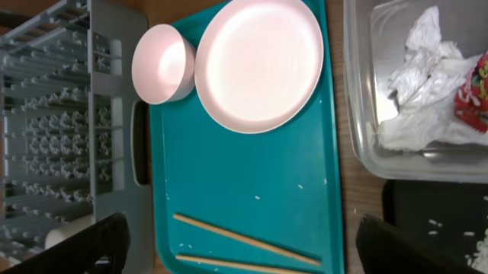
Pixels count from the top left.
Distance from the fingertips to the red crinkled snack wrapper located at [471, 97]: 220 millimetres.
